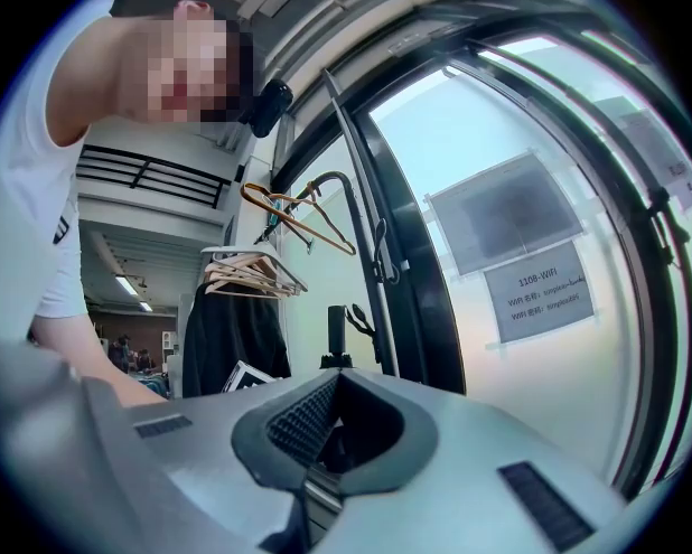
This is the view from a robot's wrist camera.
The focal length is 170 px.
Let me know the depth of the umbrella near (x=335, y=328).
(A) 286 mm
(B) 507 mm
A
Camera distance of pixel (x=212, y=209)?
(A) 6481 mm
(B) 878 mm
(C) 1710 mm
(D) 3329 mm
C
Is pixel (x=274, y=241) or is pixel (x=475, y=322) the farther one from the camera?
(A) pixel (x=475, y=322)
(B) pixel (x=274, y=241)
B
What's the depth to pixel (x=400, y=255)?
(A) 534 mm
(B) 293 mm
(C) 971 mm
A
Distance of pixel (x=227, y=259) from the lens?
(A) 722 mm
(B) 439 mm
B
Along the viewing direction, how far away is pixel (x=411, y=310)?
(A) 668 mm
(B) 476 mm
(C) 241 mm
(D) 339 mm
B
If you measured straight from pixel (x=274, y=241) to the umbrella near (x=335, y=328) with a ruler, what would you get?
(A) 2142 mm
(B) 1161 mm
B
